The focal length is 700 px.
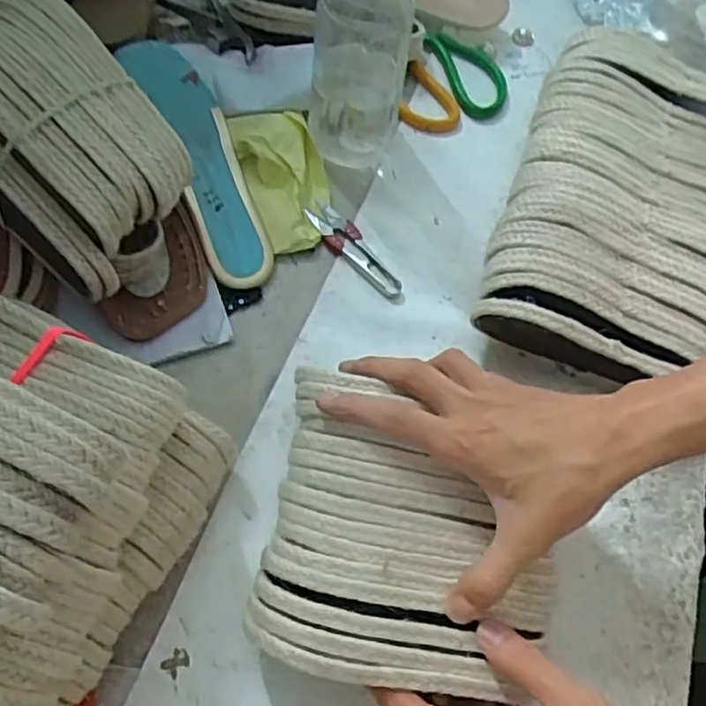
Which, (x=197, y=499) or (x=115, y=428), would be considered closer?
(x=115, y=428)

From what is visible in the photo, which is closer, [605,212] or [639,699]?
[639,699]

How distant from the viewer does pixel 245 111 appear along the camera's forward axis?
574 mm

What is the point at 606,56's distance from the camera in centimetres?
54.0

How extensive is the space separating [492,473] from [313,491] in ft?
0.334

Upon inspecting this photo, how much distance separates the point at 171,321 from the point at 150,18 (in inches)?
11.93

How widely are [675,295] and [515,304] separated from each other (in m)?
0.113

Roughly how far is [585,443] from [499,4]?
1.516ft

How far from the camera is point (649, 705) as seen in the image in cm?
41.7

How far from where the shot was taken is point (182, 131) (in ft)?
1.788

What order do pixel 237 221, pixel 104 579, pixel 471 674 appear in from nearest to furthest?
pixel 104 579
pixel 471 674
pixel 237 221

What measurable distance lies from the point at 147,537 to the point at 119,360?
4.25 inches

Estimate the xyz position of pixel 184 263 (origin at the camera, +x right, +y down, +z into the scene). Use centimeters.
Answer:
(-12.4, -6.6, 51.6)

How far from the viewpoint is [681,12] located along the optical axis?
0.655 m

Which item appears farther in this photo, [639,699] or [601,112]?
[601,112]

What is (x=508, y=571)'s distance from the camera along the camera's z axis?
362 mm

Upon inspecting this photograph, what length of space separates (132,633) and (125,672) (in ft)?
0.073

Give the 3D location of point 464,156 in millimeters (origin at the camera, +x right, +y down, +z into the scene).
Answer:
(93, -163, 581)

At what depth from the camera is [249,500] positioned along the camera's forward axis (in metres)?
0.455

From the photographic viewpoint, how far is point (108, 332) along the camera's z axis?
48.7 cm

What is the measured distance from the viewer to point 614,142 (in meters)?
0.511

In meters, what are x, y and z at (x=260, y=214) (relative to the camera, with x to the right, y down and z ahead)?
(-0.070, -0.105, 0.530)

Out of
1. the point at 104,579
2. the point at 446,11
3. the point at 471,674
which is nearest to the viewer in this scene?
the point at 104,579
